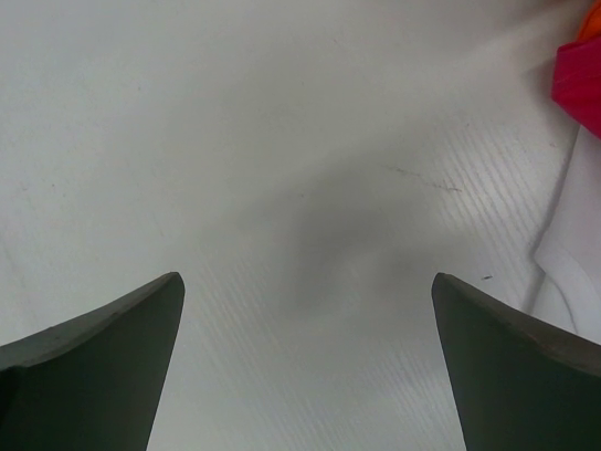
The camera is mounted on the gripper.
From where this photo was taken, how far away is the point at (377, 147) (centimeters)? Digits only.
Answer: 23.4
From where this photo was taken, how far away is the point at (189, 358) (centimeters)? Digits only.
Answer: 27.1
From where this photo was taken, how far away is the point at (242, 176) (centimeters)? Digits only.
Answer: 25.5
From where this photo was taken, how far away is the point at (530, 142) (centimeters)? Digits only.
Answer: 21.4
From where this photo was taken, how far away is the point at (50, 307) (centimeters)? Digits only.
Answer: 29.6
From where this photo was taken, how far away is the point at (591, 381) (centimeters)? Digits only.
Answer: 6.5
